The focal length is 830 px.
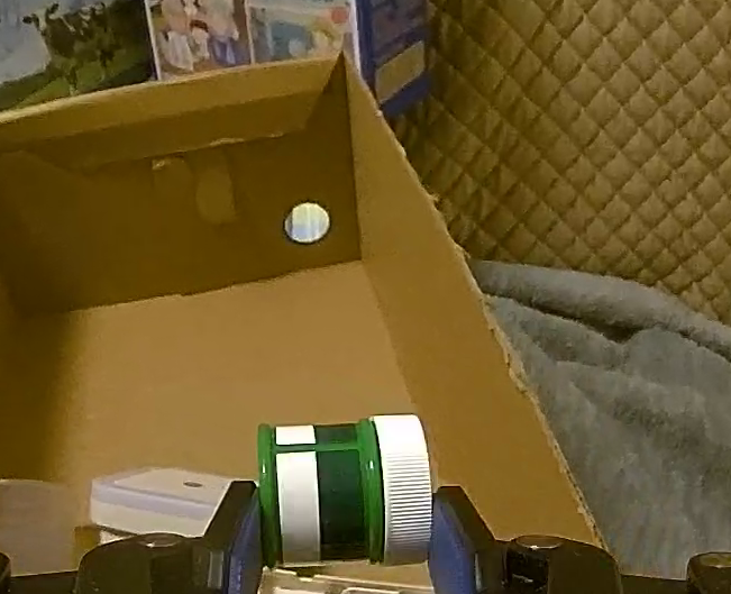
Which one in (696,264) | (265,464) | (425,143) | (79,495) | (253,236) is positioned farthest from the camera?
(696,264)

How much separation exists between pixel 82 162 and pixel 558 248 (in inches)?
20.38

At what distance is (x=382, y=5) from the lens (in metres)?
0.582

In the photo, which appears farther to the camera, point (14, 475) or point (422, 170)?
point (422, 170)

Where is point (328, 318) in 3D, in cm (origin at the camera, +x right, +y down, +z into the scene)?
(-2.0, 1.1, 44.8)

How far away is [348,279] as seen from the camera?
47.4 cm

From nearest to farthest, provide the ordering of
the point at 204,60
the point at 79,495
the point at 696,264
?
the point at 79,495, the point at 204,60, the point at 696,264

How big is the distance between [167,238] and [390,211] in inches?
5.70

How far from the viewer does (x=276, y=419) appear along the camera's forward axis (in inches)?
15.43

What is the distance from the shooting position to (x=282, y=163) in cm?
44.2

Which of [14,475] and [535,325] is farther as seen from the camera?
[535,325]

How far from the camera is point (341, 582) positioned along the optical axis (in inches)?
11.04

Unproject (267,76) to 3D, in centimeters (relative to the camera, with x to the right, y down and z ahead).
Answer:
(-4.9, -11.1, 41.2)

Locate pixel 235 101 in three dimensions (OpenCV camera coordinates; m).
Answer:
(-0.065, -0.099, 0.414)

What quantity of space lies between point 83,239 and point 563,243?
0.503 meters

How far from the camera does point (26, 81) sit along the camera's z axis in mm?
626

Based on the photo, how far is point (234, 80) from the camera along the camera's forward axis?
0.409 metres

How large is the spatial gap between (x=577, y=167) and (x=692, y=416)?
25.4cm

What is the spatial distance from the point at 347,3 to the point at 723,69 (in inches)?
15.23

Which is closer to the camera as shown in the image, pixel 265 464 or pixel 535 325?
pixel 265 464

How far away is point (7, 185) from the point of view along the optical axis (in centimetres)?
41.2

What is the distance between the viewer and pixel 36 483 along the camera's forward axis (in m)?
0.336

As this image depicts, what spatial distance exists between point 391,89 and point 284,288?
226mm
